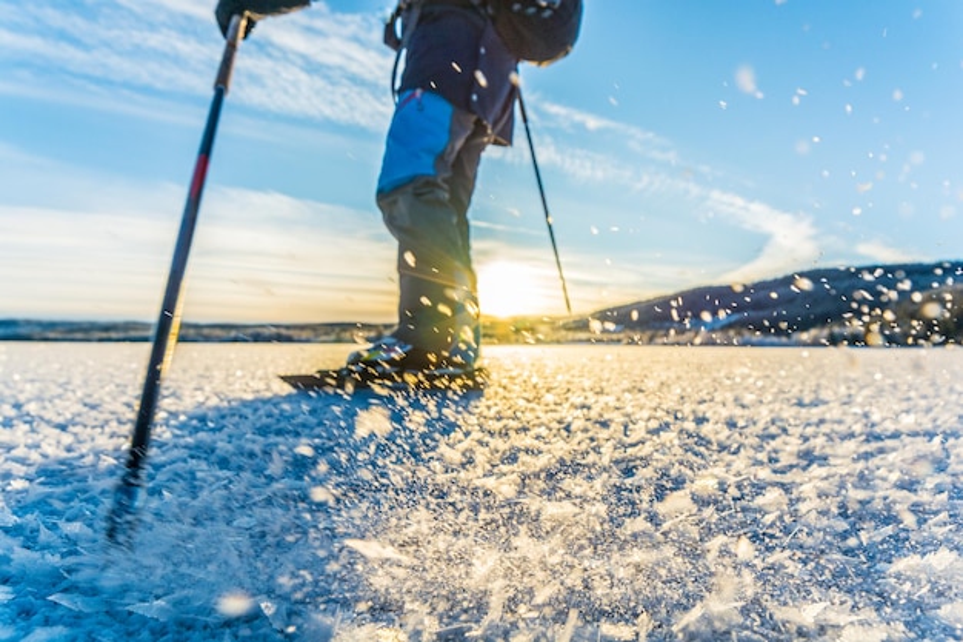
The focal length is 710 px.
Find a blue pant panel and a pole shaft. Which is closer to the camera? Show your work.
Blue pant panel: pixel (416, 139), depth ≈ 227.6 cm
Pole shaft: pixel (180, 265), depth ≈ 137.5 cm
Depths: 137.5 < 227.6
Closer: pole shaft
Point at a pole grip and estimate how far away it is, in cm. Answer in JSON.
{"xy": [231, 50], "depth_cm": 159.9}
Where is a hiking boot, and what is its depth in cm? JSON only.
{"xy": [393, 357], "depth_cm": 228.9}
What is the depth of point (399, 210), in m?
2.32
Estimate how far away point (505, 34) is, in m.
2.51
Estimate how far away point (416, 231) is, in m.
2.32
